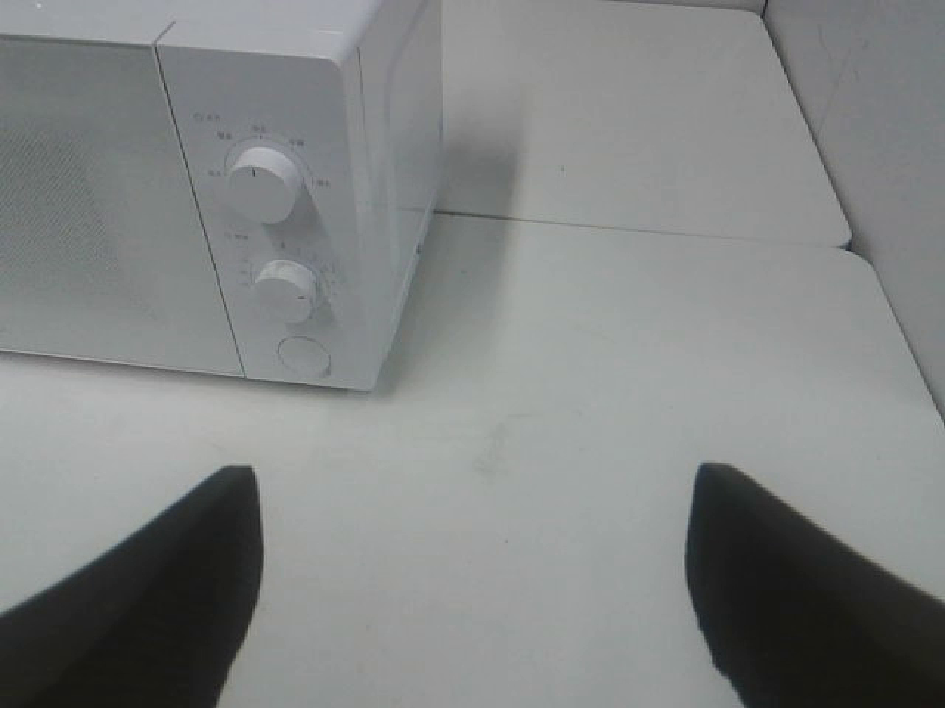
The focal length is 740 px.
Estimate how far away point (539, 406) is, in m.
0.524
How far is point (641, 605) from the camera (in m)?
0.418
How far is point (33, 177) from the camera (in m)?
0.423
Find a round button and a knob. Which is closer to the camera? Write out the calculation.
Round button: at (303, 354), depth ≈ 49.1 cm
Knob: at (287, 286), depth ≈ 43.0 cm
Compare the depths: 43.0 < 49.1
Closer to the camera: knob
